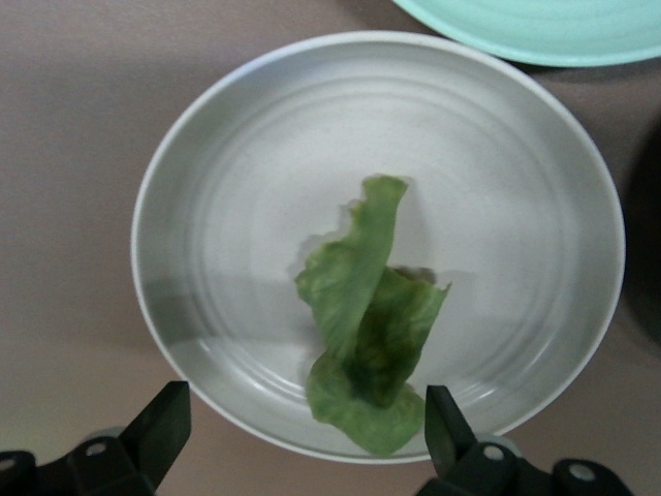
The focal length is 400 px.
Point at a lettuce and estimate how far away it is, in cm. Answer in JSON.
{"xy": [367, 331], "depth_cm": 16.1}
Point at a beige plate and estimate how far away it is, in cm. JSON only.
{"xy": [516, 207], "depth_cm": 16.1}
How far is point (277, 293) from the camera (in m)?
0.194
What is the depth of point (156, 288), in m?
0.177
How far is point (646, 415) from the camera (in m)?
0.215
